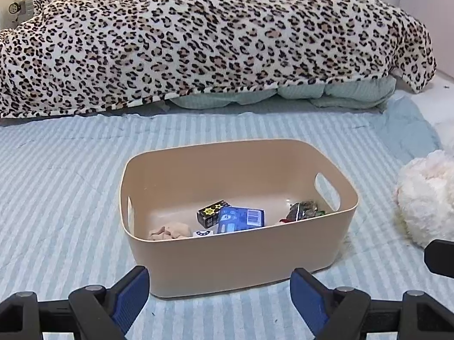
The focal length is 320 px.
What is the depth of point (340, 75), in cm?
78.4
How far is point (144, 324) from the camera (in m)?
0.361
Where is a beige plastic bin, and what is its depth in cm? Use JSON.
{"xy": [233, 259], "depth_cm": 35.5}
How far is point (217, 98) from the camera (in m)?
0.839
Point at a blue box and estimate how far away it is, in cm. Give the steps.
Position in the image: (241, 218)
Edge pixels: (218, 220), (263, 216)
Apparent size = √((263 − 218)² + (220 − 216)²) = 45 px
Real size ≈ 6.8 cm
Distance = focal length × real size ÷ apparent size = 320 × 6.8 ÷ 45 = 48.4 cm
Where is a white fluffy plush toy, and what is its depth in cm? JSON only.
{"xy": [437, 201], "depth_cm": 41.9}
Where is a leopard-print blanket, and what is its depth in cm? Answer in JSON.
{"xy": [186, 31], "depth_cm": 71.4}
